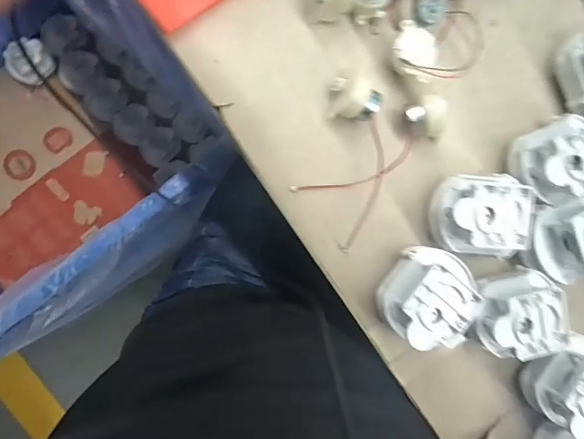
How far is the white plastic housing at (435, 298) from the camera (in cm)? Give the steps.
Endpoints: (375, 299), (483, 299)
Physical size: about 8.0 cm
Size in pixels = 483 - 375 = 108 px
Focal length: about 400 px
Depth = focal length * physical size / size in pixels = 400 * 8.0 / 108 = 29.6 cm
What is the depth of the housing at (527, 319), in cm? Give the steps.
Endpoints: (473, 325), (569, 325)
Physical size: about 7.3 cm
Size in pixels = 569 - 473 = 96 px
Depth = focal length * physical size / size in pixels = 400 * 7.3 / 96 = 30.4 cm
